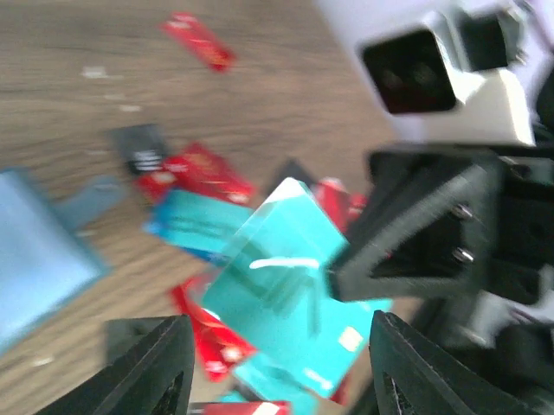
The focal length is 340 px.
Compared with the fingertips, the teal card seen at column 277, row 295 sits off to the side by 0.2 cm left.
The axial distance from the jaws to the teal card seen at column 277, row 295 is 2.6 cm.
